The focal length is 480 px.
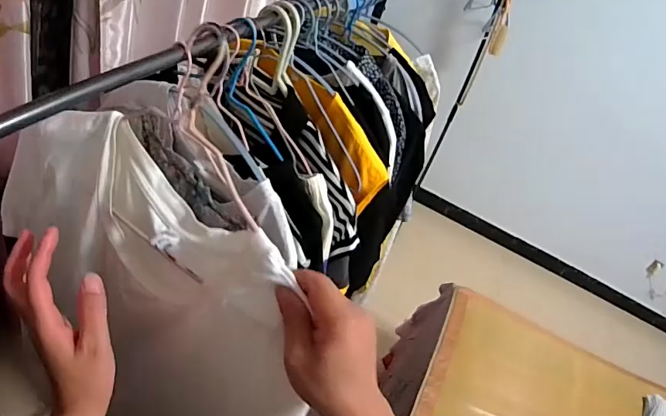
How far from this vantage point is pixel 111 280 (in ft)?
1.529

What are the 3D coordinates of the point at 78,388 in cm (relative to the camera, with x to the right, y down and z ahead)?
(-17.8, 14.3, 30.0)

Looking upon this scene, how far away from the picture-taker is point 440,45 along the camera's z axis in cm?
198.7

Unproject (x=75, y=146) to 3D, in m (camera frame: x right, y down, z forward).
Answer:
(-0.247, -0.054, 0.409)

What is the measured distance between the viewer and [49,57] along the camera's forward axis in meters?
1.006

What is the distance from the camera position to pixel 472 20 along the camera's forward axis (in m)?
1.825

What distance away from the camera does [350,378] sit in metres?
0.335

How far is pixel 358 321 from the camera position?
0.342 m

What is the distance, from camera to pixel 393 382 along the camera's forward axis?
1266 mm

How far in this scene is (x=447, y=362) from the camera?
119.5cm

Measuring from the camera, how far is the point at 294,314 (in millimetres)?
364
